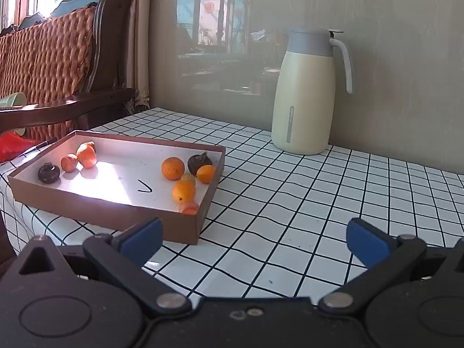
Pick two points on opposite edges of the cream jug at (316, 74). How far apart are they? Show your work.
Real size ≈ 26.7 cm
Edges: (305, 155), (323, 28)
Size in pixels = sqrt((323 - 305)^2 + (155 - 28)^2) = 128 px
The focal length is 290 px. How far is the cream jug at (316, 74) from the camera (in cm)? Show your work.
Depth = focal length * real size / size in pixels = 290 * 26.7 / 128 = 60.5 cm
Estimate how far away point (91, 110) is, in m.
0.699
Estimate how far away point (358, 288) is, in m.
0.061
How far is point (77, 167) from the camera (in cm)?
45.7
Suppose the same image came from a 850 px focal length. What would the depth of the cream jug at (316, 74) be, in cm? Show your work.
Depth = focal length * real size / size in pixels = 850 * 26.7 / 128 = 177.3 cm
